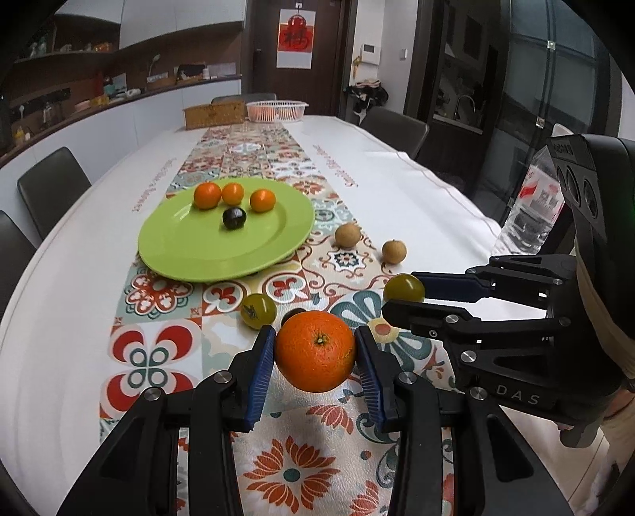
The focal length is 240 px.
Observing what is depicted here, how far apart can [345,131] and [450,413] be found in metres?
0.917

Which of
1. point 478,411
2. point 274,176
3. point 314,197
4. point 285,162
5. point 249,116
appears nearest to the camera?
point 478,411

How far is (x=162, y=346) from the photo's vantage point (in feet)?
0.548

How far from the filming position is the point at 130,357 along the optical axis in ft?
0.502

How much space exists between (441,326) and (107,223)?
0.461 meters

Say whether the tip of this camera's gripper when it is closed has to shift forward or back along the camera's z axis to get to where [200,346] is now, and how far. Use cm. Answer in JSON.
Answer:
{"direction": "forward", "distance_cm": 4.3}

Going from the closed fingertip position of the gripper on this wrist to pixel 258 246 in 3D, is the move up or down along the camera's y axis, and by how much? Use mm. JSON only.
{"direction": "up", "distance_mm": 60}

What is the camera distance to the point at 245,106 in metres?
0.833

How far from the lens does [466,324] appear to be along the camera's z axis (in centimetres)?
9.9

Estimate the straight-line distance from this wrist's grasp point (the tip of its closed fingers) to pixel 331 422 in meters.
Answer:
0.070

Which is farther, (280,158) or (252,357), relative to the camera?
(280,158)

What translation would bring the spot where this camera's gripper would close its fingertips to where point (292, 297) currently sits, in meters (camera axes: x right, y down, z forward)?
(-0.020, -0.010, 0.087)

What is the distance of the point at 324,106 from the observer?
2050mm

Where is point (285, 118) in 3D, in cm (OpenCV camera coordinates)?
(-11.7, -60.3, 83.6)

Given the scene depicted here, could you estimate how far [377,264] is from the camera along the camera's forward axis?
0.259 meters

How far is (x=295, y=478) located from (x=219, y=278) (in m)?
0.167

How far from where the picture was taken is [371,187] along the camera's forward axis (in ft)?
1.342

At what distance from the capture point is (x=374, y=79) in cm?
171.5

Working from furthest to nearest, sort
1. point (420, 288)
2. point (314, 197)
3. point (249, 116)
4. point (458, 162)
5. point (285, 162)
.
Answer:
point (458, 162) > point (249, 116) > point (285, 162) > point (314, 197) > point (420, 288)

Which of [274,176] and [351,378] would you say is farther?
[274,176]

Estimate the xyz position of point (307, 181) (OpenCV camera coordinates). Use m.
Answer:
(-0.013, -0.151, 0.403)

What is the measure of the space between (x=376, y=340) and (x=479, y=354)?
4.39 inches

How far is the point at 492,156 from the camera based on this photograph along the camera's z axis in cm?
100.4

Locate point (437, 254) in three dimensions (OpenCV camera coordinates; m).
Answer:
(0.157, -0.019, 0.284)

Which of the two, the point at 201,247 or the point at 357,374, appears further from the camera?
the point at 201,247

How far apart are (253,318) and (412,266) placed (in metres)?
0.183

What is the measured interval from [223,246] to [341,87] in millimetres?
2336
